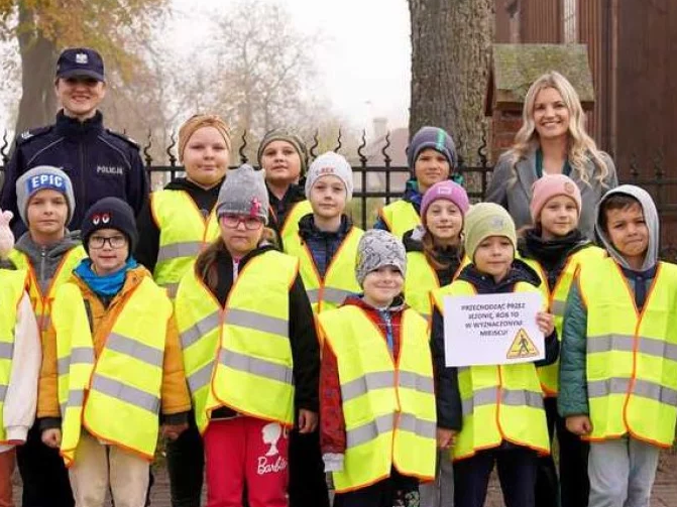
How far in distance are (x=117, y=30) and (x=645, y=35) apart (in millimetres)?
23132

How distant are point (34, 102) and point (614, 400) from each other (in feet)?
103

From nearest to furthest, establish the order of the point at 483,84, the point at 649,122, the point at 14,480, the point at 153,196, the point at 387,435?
the point at 387,435, the point at 153,196, the point at 14,480, the point at 483,84, the point at 649,122

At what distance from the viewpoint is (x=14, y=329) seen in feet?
15.9

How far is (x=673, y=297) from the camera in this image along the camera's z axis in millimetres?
4982

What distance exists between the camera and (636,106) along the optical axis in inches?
568

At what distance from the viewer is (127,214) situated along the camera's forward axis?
4.85m

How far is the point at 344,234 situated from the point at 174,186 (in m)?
0.85

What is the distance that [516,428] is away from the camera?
489 cm

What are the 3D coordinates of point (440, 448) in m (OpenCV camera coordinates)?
(0.42, 0.80, 4.92)

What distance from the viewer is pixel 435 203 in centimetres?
525

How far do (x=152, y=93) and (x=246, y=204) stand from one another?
47855 mm

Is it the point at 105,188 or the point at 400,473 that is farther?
the point at 105,188

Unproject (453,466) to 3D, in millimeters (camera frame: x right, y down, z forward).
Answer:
(488, 904, 5080)

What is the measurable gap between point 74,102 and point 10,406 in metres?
1.64

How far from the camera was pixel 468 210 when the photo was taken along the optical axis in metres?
5.38

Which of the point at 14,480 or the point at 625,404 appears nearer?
the point at 625,404

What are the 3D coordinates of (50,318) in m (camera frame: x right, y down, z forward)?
(-1.19, 0.27, 4.92)

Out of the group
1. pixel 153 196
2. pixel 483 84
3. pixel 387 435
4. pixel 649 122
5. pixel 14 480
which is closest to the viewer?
pixel 387 435

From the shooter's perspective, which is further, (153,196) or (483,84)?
(483,84)

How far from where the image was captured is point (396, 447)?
15.5ft

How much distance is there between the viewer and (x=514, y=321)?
487 centimetres

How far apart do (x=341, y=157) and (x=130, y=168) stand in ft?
3.51
